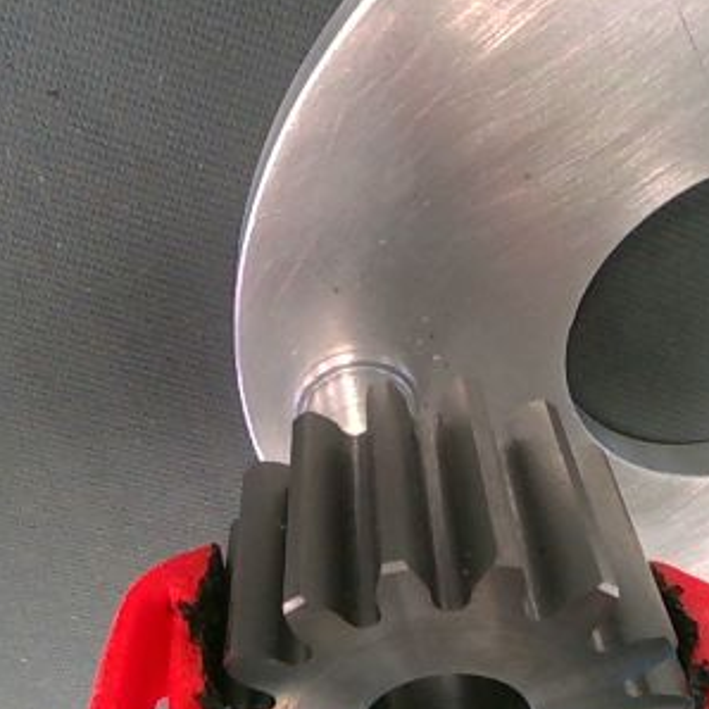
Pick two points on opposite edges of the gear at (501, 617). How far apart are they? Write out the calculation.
True span ≈ 3.7 cm
Edge pixels: (230, 626), (665, 613)
Span in the image = √((665 - 230)² + (626 - 613)²) = 435 px
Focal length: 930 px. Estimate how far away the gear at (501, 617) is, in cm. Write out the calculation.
Depth = focal length × true span / span in the image = 930 × 3.7 / 435 = 7.9 cm
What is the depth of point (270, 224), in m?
0.11
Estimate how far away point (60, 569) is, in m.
0.14
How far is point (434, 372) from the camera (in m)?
0.12
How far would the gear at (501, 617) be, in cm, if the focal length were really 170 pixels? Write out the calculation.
Depth = focal length × true span / span in the image = 170 × 3.7 / 435 = 1.4 cm
